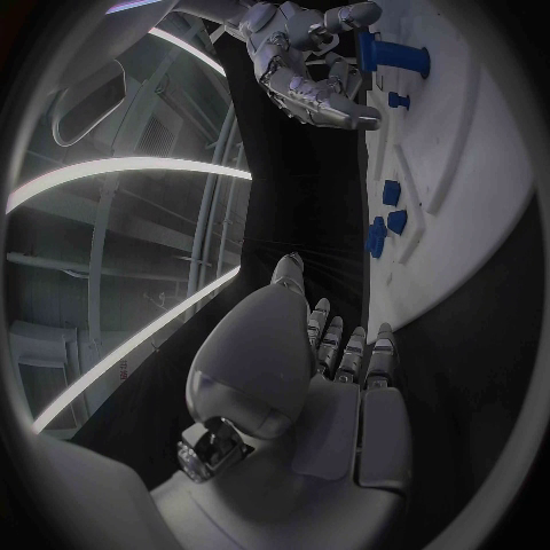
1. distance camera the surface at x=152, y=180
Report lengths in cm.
165.4 centimeters.
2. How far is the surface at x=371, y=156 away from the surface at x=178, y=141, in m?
2.832 meters.
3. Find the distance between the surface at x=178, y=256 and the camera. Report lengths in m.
2.371 meters.
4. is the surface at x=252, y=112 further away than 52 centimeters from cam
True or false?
True.
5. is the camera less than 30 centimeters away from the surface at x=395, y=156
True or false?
True.
